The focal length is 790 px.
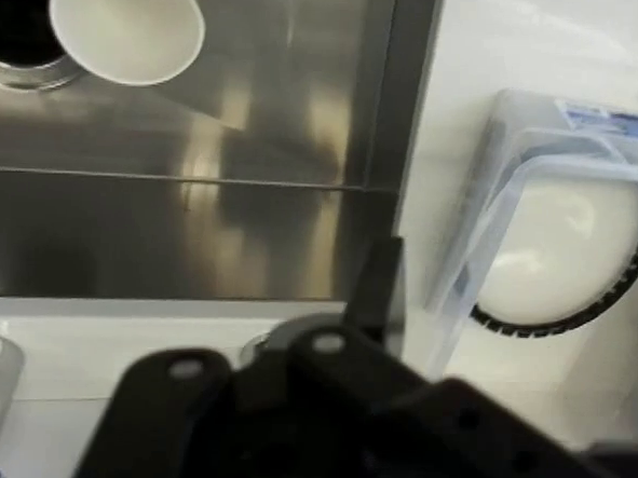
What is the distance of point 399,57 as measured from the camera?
2.091ft

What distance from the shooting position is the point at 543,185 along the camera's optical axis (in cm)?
52.8

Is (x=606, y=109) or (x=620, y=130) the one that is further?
(x=606, y=109)

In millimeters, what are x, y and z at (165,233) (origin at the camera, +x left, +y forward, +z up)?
(129, 724, 6)

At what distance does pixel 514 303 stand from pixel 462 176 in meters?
0.137

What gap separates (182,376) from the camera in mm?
111

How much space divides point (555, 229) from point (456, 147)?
10.8 cm

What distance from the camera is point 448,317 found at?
0.533 m

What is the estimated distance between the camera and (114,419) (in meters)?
0.106

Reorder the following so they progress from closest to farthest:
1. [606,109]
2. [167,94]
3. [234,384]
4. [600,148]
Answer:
[234,384]
[600,148]
[606,109]
[167,94]

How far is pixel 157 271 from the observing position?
2.249 feet

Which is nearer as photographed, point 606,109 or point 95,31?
point 606,109

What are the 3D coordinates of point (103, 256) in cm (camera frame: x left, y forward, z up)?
(17.3, 69.7, -1.3)

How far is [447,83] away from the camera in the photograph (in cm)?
47.7

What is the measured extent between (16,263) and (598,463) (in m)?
0.635

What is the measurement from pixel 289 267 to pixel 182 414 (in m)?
0.615

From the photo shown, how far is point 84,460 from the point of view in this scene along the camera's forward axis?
0.326 feet
